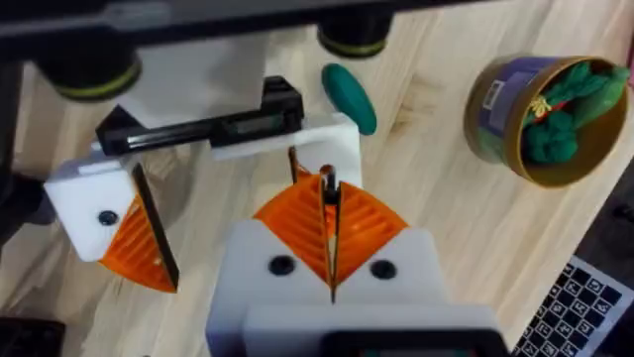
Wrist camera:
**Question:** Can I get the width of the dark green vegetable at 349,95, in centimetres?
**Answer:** 3.4

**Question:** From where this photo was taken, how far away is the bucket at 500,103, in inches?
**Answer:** 15.3

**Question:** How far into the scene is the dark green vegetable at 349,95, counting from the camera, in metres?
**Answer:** 0.369

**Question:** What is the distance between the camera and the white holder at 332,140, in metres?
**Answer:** 0.213

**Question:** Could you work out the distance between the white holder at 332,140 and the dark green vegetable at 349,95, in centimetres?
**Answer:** 16.8

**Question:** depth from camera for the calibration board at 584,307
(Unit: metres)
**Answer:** 1.361

